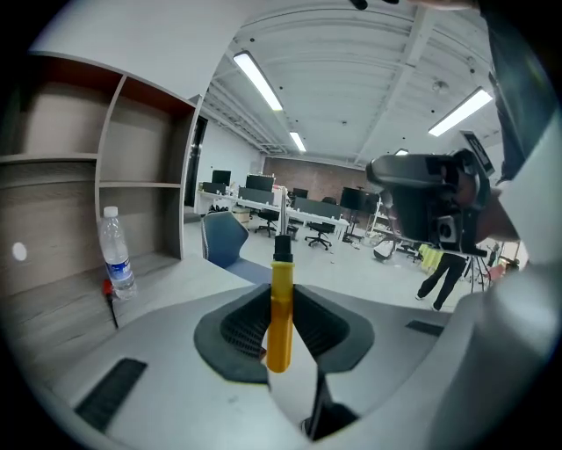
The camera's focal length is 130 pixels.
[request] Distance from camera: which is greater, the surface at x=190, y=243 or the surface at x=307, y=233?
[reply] The surface at x=307, y=233.
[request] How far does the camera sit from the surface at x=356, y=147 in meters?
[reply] 3.30 meters.
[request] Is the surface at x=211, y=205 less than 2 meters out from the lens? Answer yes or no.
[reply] No.
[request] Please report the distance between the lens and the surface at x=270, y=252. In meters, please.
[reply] 2.36 meters.
